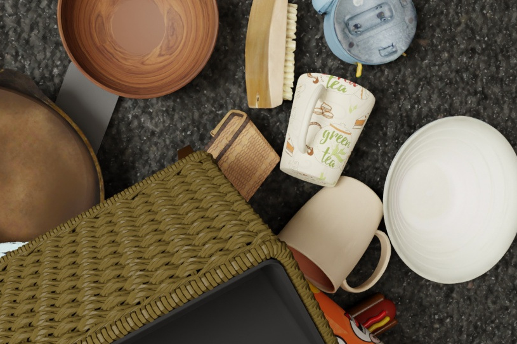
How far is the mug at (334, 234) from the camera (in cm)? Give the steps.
Edge pixels: (313, 195), (373, 285)
Actual size ≈ 11.3 cm
Size in pixels = √((373 − 313)² + (285 − 195)²) = 108 px
Focal length ≈ 580 px
Depth = focal length × actual size / size in pixels = 580 × 11.3 / 108 = 60.7 cm
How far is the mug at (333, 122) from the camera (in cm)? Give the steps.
Edge pixels: (340, 77), (306, 181)
Actual size ≈ 10.8 cm
Size in pixels = √((340 − 306)² + (181 − 77)²) = 109 px
Depth = focal length × actual size / size in pixels = 580 × 10.8 / 109 = 57.5 cm
